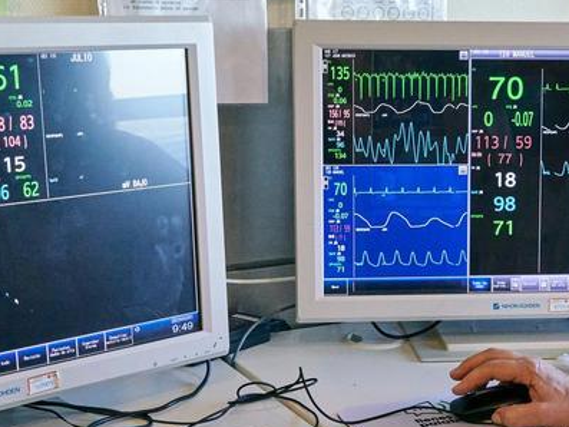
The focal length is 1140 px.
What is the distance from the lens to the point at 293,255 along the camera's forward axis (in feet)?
5.82

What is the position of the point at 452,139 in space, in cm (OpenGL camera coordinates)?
(23, 10, -154)

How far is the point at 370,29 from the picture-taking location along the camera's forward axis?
1.51m

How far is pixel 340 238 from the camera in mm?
1562

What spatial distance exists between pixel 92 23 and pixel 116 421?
455 millimetres

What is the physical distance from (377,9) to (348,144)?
0.28 meters

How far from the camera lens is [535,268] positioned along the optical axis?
1.57 metres

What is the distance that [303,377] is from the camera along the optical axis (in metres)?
1.49

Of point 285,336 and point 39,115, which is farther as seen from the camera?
point 285,336

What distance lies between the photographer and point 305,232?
155cm

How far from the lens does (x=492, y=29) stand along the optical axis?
151cm

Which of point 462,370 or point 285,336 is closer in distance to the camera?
point 462,370

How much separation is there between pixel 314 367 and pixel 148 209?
1.17 feet

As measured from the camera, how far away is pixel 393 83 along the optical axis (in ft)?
5.02

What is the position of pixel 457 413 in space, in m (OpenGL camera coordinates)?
(0.20, -0.23, -1.32)

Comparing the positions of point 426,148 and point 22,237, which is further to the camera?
point 426,148

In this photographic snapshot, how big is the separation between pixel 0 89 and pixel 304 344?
62cm

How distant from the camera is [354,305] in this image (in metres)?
1.56

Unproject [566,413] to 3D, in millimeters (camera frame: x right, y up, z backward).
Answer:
(327, -232, -1293)

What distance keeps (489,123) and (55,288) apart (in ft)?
2.04

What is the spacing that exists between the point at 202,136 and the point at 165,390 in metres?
0.33
